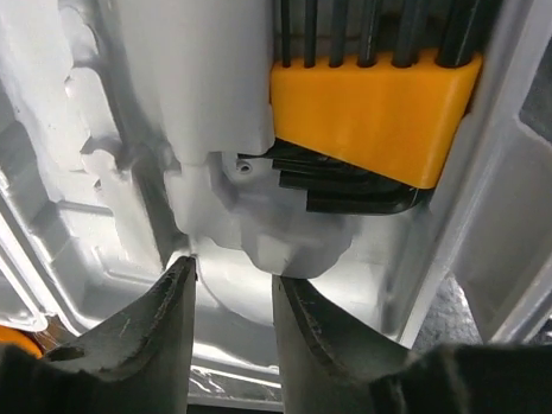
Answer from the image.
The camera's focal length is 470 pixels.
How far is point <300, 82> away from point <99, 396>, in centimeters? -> Straight line: 7 cm.
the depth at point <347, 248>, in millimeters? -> Somewhere near 137 mm.
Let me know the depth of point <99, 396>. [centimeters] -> The depth is 5 cm.
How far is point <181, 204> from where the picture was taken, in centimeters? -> It's 13 cm away.
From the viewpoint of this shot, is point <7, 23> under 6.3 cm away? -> no
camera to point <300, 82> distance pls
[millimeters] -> I'd estimate 95 mm.
